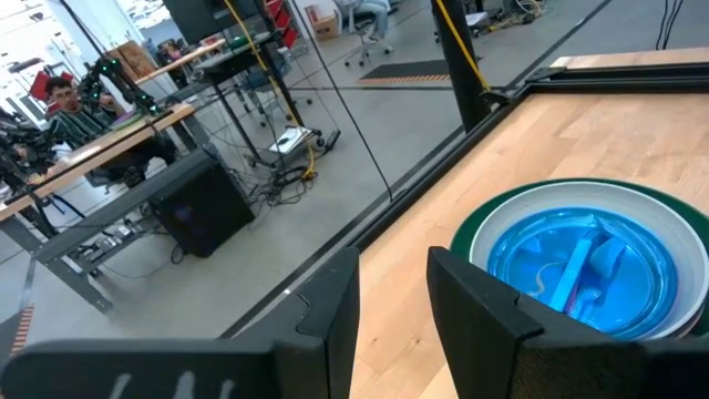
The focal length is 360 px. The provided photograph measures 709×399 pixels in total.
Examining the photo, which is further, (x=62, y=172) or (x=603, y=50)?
(x=603, y=50)

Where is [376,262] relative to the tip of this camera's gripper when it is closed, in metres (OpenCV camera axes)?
(0.017, 0.067, 0.415)

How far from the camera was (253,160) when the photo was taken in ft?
10.996

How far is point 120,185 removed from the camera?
2.648 meters

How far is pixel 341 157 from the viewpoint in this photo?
9.745 feet

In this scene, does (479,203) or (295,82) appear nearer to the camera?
(479,203)

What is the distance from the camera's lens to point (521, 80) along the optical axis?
298.5 cm

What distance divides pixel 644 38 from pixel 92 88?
4.220m

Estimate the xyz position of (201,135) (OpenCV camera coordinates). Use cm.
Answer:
(-119.6, -51.4, 273.3)

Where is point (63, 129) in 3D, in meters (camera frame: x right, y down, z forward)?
(-2.044, -0.514, 2.469)

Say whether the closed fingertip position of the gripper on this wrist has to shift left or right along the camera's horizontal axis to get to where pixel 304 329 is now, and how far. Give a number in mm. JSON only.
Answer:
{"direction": "left", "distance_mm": 19}

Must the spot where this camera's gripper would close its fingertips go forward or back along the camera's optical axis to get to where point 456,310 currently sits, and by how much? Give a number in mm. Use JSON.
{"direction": "back", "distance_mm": 28}

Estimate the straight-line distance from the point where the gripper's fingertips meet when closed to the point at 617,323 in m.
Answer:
0.299

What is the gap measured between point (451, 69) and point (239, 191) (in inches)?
64.97

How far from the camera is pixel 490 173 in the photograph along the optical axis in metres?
0.591

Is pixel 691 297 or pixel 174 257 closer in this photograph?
pixel 691 297

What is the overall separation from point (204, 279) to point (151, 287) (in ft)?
1.519

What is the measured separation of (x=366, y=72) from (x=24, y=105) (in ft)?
11.566

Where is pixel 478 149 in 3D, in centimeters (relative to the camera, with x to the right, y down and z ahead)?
(22.2, -9.9, 66.0)

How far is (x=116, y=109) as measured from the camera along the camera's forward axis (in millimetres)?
2604

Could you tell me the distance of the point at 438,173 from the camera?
0.628 meters

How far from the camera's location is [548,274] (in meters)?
0.367

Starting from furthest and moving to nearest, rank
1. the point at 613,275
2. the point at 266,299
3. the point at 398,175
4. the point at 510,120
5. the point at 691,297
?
the point at 398,175, the point at 266,299, the point at 510,120, the point at 613,275, the point at 691,297

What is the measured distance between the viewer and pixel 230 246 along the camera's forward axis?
2.491 meters

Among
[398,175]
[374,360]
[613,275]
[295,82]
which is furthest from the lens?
[295,82]

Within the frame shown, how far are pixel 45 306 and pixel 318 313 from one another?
145.06 inches

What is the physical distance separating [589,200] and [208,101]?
3.974 metres
